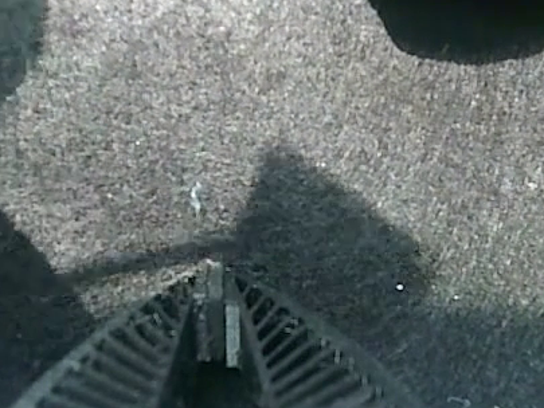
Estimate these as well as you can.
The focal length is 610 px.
What's the as-the-crow-flies distance from point [117, 121] to point [175, 259]?
A) 2 centimetres
B) 11 centimetres
C) 6 centimetres
D) 3 centimetres
D) 3 centimetres
How far is point [302, 110] located from point [79, 108]?
A) 5 centimetres
B) 19 centimetres
C) 10 centimetres
A) 5 centimetres
How much distance lies between point [191, 165] and point [167, 66], point to point in cm? Roughly is fine.
2 centimetres
please estimate depth for point [117, 121]
A) 6 centimetres
B) 9 centimetres
C) 13 centimetres
D) 4 centimetres
C) 13 centimetres
What depth does the camera see point [175, 259] at?
A) 13 centimetres
B) 19 centimetres
A) 13 centimetres
Tell me the distance between the camera and point [302, 110].
A) 13 centimetres
B) 8 centimetres
C) 4 centimetres
D) 22 centimetres
A) 13 centimetres
How far back from the lens is point [79, 108]?
A) 18 centimetres
B) 9 centimetres
C) 13 centimetres
C) 13 centimetres
